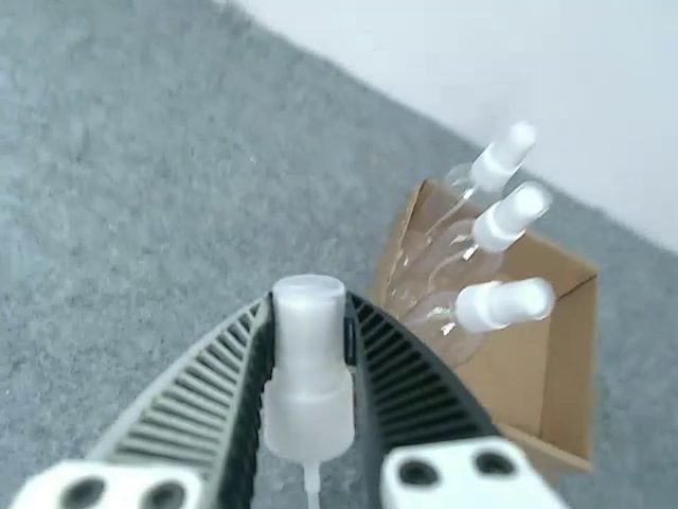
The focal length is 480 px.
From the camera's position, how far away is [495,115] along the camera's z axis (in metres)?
0.426

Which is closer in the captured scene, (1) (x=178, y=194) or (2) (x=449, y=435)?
(2) (x=449, y=435)

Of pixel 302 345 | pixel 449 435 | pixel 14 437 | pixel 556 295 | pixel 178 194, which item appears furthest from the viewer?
pixel 556 295

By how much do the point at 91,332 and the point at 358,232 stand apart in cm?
19.4

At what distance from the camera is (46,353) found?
269 mm

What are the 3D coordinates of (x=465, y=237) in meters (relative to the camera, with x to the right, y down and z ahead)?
(0.076, -0.012, 0.284)

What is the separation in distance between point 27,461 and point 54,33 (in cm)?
31.8

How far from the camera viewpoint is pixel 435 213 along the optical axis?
32.6cm

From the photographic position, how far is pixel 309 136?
40.2 centimetres

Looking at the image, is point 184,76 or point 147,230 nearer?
point 147,230

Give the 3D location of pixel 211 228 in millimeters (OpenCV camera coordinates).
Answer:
(-89, -21, 335)

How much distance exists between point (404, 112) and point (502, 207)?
23.3 centimetres

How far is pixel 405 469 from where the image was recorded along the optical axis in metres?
0.075

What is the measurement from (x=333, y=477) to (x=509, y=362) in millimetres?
157

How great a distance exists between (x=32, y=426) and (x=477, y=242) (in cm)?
25.9

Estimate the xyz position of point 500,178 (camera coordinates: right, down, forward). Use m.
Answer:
(0.092, -0.045, 0.271)

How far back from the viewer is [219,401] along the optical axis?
0.092 metres

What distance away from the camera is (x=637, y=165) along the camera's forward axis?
1.359ft

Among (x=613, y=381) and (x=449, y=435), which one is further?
(x=613, y=381)

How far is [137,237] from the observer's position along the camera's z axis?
1.041 feet

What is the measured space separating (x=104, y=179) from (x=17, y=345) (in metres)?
0.122

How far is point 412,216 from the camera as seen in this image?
34.2 centimetres

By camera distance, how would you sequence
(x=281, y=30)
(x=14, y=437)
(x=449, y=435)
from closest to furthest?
(x=449, y=435) → (x=14, y=437) → (x=281, y=30)
